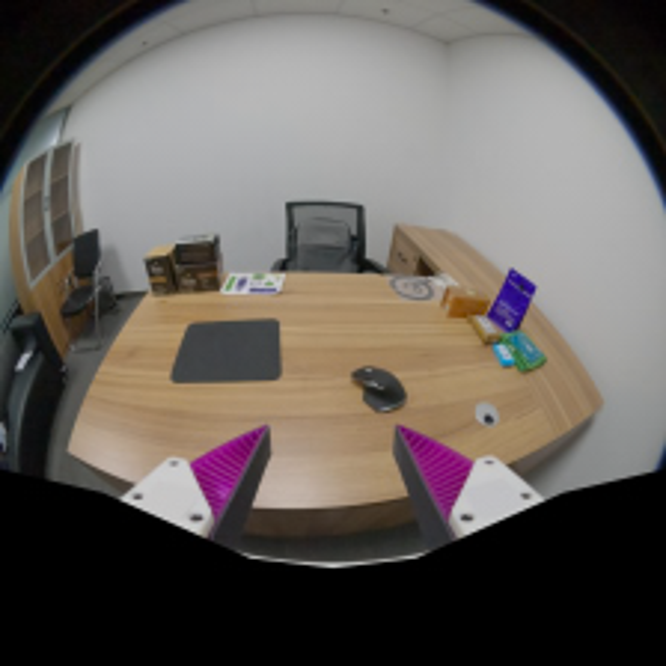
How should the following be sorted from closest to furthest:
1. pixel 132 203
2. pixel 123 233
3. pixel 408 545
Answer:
pixel 408 545
pixel 132 203
pixel 123 233

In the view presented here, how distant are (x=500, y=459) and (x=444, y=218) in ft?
5.971

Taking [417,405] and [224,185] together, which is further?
[224,185]

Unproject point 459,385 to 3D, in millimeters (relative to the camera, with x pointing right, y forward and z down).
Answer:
(296, 554, 125)

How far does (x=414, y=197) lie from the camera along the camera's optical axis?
5.827 feet

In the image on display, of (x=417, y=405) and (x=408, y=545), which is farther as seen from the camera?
(x=408, y=545)

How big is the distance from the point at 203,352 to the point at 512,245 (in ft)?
4.766

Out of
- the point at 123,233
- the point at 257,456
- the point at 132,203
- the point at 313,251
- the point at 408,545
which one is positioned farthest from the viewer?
the point at 123,233

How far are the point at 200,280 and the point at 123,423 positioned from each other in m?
0.500

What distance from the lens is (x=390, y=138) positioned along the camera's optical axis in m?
1.458

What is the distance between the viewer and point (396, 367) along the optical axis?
0.586 metres

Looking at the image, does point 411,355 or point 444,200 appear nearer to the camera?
point 411,355

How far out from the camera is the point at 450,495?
0.265 feet

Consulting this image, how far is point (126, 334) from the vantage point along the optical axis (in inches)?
22.44

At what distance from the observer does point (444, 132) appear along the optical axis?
55.65 inches

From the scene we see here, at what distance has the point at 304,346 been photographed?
2.022 feet

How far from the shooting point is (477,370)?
0.596 metres

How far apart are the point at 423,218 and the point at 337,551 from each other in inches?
88.50

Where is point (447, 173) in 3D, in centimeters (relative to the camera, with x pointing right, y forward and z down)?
(86.5, 156.3, -119.9)

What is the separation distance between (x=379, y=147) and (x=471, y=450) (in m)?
1.907

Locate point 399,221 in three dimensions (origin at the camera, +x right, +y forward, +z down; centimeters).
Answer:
(53.1, 190.4, -88.3)

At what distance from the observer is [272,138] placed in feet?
4.549

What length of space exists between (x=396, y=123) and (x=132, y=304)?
2.688 metres
